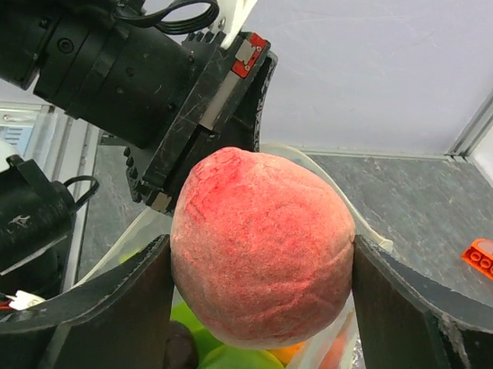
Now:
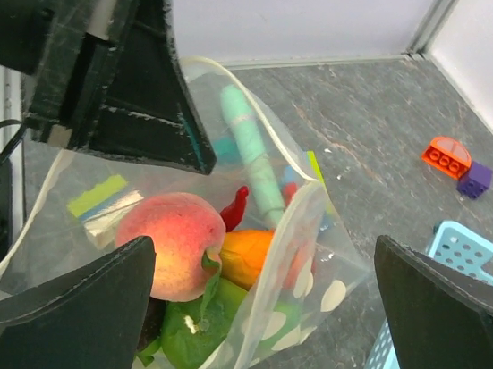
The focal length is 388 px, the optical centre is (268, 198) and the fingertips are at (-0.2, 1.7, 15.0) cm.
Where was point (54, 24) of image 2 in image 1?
[176, 116]
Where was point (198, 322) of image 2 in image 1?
out of view
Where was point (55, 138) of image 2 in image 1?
[158, 203]
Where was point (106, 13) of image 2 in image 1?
[216, 111]
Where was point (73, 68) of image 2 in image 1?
[183, 149]
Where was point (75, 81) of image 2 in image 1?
[180, 159]
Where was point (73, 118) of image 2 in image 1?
[171, 187]
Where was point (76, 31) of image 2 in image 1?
[192, 122]
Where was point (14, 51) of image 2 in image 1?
[138, 132]
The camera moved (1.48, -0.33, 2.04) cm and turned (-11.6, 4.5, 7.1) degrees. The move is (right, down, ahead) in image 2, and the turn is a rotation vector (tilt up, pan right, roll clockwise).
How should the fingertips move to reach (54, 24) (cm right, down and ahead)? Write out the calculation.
Same point in image 1: (176, 116)
Lens distortion: small
Without the rotation = (176, 116) rotated by (11.6, -4.5, -7.1) degrees = (120, 42)
Shift in x = 120 − 54 = 66 px
Pixels from centre = 120 − 268 = -148 px
Depth = (focal length × move right − pixels from centre × move ahead) ÷ shift = (388 × 1.48 − (-148) × 2.04) ÷ 66 = (574.24 − (-301.92)) ÷ 66 = 876.16 ÷ 66 = 13.3 cm
Right of the camera ≈ -7.4 cm
Down from the camera ≈ -6.1 cm
Offset = (right, down, depth) − fingertips = (-7.4, -6.1, 13.3) − (-0.2, 1.7, 15.0) = (-7.2, -7.8, -1.7) cm
If I closed now, would that point be between the fingertips? no
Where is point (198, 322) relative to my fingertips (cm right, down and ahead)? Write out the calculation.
Same point in image 1: out of view, so can't triangulate
Depth by eye ≈ 26.1 cm
Right of the camera = (x − centre x) × depth ÷ focal length = (198 − 268) × 26.1 ÷ 388 = -4.7 cm
Down from the camera = (y − centre y) × depth ÷ focal length = (322 − 198) × 26.1 ÷ 388 = 8.3 cm
Offset = (right, down, depth) − fingertips = (-4.7, 8.3, 26.1) − (-0.2, 1.7, 15.0) = (-4.5, 6.6, 11.1) cm
If I closed now, would that point be between the fingertips? no
